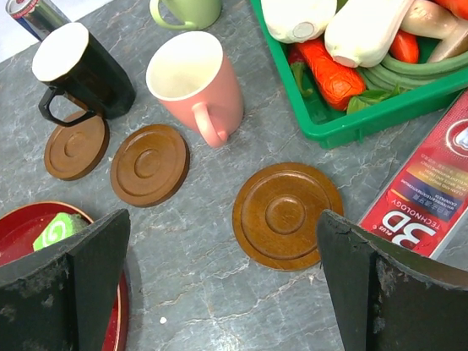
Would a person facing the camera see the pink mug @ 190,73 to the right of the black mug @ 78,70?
No.
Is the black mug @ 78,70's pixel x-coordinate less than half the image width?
Yes.
